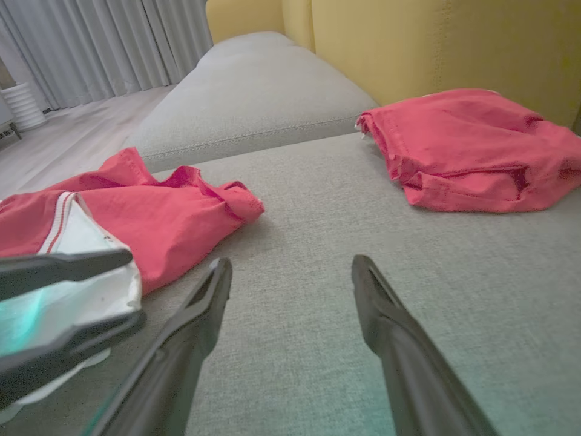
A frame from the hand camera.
If I'm looking through this camera, how far away is the point at column 74, row 66, in centimeters?
around 311.8 centimetres

For the log: distance between the point at column 481, row 339 and the point at column 35, row 153, in centimeters?
around 262.0 centimetres

how far away is the point at column 106, row 124 from the point at column 512, row 20
I need it in centimeters.
around 258.4 centimetres

What's the distance to the point at column 512, row 20 from the camera position, in centimeters?
around 43.6 centimetres

